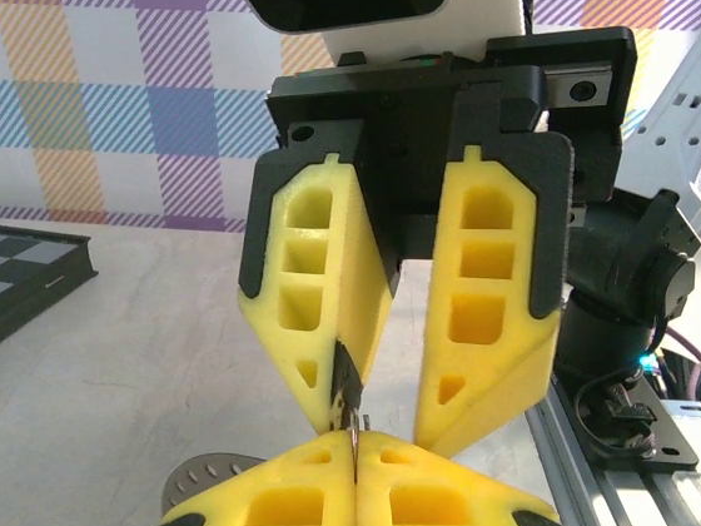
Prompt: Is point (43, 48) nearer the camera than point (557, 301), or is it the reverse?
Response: point (557, 301)

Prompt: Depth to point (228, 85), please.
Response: 63 cm

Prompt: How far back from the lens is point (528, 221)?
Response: 10 cm

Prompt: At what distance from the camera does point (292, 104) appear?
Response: 13 cm

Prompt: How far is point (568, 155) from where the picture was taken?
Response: 10 cm

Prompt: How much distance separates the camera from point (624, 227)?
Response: 31 cm

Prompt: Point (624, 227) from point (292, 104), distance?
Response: 26 cm

